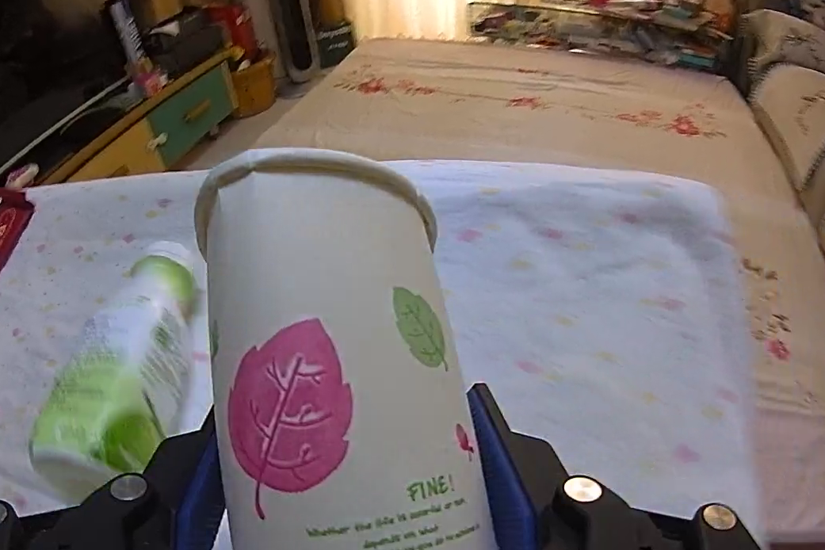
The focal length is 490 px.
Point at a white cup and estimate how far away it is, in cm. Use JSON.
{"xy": [351, 466], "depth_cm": 7.7}
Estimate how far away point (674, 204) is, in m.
0.25
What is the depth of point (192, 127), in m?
1.82
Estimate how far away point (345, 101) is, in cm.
172.0
